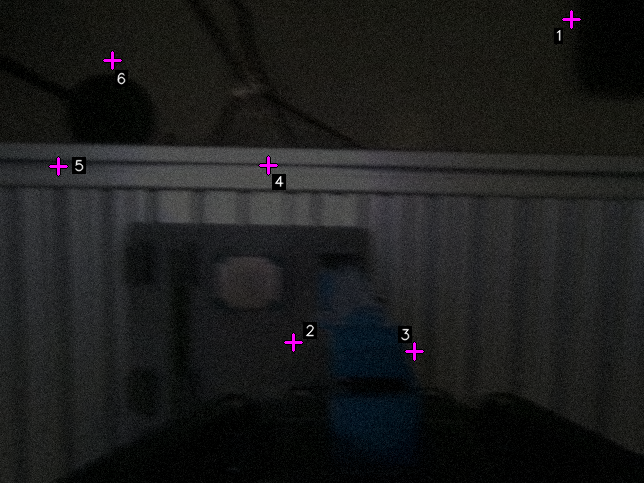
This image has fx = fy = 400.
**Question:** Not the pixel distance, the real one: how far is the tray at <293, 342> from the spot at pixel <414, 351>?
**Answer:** Somewhere around 0.107 metres.

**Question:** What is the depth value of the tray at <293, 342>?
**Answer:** Approximately 0.336 metres.

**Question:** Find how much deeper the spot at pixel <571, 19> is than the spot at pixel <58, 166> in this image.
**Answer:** The spot at pixel <571, 19> sits 0.811 metres further back.

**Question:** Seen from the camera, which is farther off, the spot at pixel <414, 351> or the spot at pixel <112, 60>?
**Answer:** The spot at pixel <112, 60> is more distant.

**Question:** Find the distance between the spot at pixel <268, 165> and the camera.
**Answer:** Approximately 0.334 metres.

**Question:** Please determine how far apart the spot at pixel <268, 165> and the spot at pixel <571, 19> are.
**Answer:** Looks like 1.265 metres.

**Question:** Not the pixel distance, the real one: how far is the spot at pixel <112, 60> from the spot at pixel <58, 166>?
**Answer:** Somewhere around 1.009 metres.

